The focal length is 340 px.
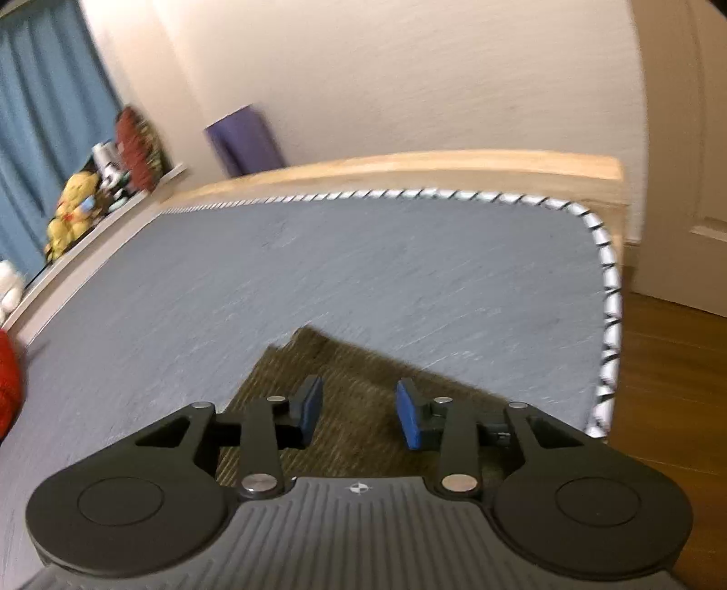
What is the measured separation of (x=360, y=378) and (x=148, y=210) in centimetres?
141.1

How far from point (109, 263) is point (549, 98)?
5.122ft

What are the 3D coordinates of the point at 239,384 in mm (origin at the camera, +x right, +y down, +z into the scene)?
(-136, 88, 359)

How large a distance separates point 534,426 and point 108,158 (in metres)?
1.955

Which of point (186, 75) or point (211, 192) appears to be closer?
point (211, 192)

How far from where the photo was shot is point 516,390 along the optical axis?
22.7 cm

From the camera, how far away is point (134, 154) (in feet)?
3.596

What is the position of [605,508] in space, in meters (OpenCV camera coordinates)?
(0.044, 0.037, 0.042)

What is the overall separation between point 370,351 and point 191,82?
159.9cm

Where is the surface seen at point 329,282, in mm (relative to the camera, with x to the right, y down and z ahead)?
(-39, -31, 425)

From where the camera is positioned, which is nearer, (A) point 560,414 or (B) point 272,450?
(B) point 272,450

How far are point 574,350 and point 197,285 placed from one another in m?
0.601

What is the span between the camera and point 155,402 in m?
0.386

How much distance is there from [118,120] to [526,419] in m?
1.683

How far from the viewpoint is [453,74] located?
70.5 cm

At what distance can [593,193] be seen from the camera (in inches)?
12.80

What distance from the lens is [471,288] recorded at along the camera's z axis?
0.322m

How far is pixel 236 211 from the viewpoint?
0.823 meters

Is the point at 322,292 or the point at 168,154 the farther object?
the point at 168,154

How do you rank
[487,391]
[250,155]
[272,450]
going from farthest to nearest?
[250,155] → [487,391] → [272,450]

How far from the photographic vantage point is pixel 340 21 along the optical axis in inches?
28.69

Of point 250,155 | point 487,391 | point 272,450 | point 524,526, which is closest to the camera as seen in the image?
point 524,526

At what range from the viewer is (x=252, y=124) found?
111.6cm
